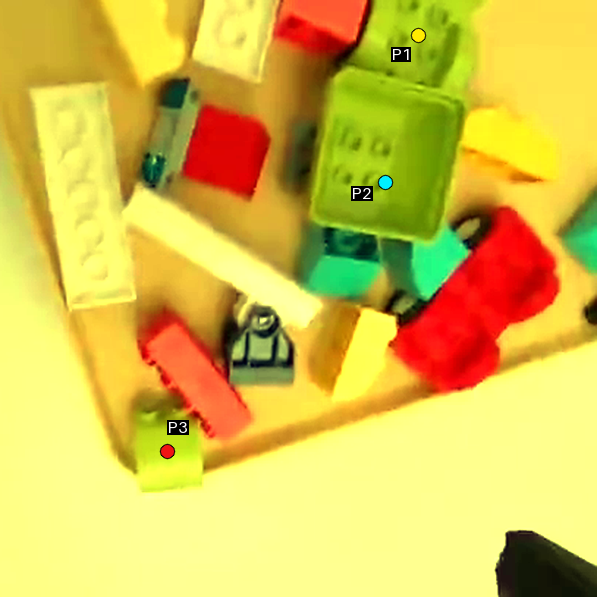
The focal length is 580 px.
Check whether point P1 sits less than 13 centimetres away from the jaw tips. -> No
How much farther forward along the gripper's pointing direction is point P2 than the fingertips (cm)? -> It's 19.9 centimetres.
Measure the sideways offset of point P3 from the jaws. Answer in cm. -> It's 2.7 centimetres to the left.
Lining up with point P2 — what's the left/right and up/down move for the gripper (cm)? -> 7.4 centimetres to the right and 3.0 centimetres up, roughly.
